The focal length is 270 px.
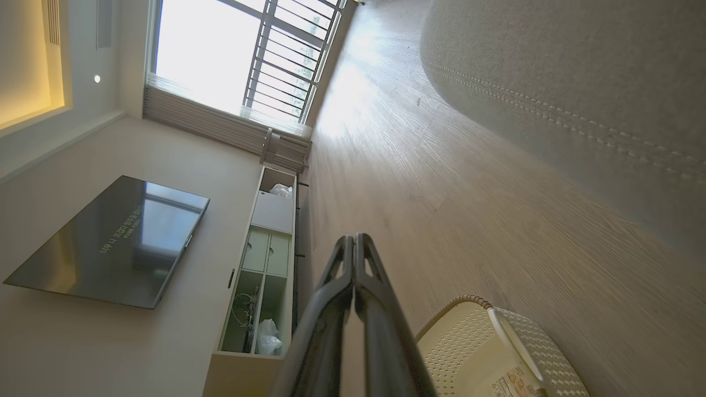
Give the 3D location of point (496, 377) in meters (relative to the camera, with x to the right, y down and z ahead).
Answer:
(0.264, 0.330, 0.485)

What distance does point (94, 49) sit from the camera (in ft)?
8.202

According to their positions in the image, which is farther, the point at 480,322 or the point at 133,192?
the point at 133,192

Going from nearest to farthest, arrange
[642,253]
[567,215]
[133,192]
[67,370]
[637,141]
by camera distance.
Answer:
[637,141], [642,253], [567,215], [67,370], [133,192]

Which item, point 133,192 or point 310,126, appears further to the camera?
point 310,126

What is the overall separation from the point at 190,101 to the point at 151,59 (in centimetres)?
65.0

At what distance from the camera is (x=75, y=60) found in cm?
231.9

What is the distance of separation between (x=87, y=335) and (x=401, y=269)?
5.311 feet

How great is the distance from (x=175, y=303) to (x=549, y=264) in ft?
6.189

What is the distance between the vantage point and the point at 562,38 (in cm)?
16.7

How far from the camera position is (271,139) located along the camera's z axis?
3117 millimetres

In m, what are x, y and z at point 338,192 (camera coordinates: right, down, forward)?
(-0.081, -0.030, 1.761)

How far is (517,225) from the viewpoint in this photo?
1.779ft

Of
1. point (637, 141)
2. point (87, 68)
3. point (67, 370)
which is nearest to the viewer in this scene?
point (637, 141)

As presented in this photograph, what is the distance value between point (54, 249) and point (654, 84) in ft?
7.828

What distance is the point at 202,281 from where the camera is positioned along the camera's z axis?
5.900ft

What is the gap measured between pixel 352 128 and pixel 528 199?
4.797 feet

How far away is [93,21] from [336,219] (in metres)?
2.955

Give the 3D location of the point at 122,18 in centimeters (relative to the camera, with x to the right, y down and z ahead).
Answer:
(-233.7, -182.5, 266.5)

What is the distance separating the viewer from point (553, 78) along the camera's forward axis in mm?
178

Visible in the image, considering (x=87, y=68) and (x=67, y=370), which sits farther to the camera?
(x=87, y=68)

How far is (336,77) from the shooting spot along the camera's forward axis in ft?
9.932

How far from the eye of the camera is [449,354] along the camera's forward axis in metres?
0.492
